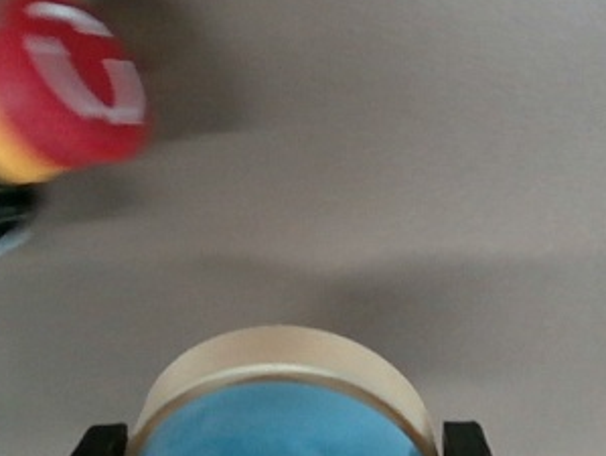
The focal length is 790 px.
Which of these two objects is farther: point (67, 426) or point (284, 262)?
point (67, 426)

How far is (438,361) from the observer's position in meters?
0.20

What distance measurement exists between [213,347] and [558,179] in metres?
0.09

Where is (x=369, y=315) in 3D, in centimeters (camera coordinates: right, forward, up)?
(1.7, 19.5, -2.1)

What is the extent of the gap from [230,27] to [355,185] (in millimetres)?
45

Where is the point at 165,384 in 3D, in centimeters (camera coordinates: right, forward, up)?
(-2.5, 14.6, -2.8)

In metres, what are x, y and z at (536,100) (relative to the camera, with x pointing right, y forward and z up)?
(0.051, 0.169, 0.028)

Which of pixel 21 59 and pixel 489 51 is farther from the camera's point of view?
pixel 489 51

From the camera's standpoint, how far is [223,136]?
0.582 feet

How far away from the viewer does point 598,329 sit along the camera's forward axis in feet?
0.63

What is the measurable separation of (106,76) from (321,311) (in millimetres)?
77

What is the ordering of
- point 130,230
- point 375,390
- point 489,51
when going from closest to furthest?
point 375,390, point 489,51, point 130,230

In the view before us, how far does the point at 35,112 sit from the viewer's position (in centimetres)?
14.5

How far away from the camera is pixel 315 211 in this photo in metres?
0.18

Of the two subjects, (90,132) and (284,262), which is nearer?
(90,132)

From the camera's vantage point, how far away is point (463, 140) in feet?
0.57

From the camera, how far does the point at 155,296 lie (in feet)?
0.64

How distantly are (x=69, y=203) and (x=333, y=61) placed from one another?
7.1cm

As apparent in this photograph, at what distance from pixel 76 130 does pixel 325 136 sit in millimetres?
55

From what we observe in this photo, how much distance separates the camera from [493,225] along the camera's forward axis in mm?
183

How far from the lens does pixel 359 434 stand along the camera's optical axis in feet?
0.42

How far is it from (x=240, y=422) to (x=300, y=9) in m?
0.09

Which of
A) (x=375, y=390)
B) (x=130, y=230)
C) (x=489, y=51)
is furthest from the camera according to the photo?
(x=130, y=230)
